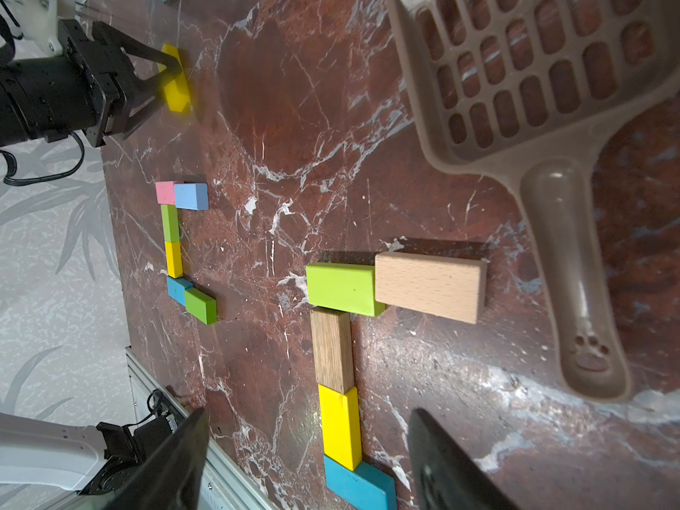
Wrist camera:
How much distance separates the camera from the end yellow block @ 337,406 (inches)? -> about 9.0 in
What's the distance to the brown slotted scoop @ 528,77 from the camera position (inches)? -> about 5.2 in
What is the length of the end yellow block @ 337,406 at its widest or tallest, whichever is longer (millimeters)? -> about 60 mm
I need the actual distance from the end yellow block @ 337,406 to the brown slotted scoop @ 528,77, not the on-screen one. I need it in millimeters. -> about 225 mm
